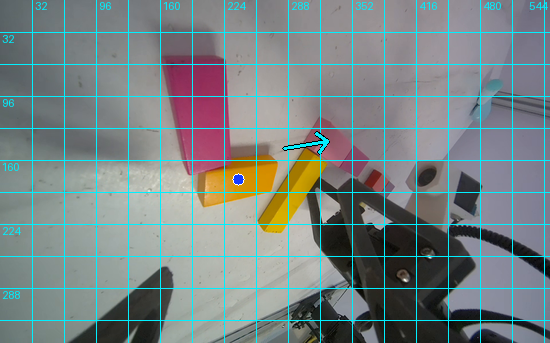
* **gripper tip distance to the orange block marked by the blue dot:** 69 millimetres.
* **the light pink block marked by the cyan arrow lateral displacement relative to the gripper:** 54 millimetres right.
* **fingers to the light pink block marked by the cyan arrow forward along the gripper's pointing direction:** 112 millimetres.
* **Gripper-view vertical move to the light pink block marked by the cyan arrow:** Up.
